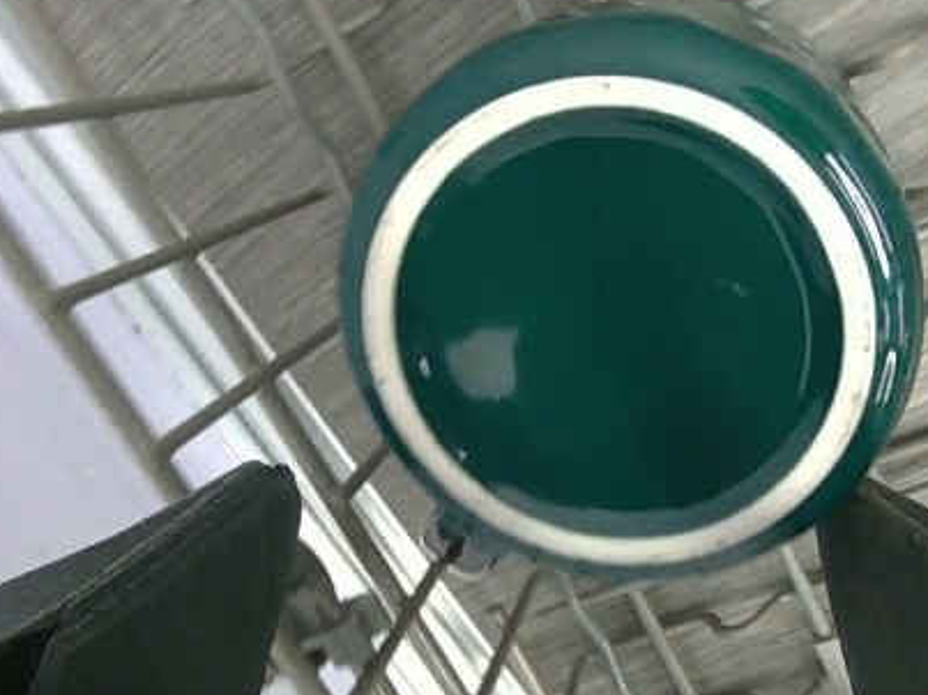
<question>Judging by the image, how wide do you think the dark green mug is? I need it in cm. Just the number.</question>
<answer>8.0</answer>
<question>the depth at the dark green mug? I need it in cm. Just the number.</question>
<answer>11.9</answer>
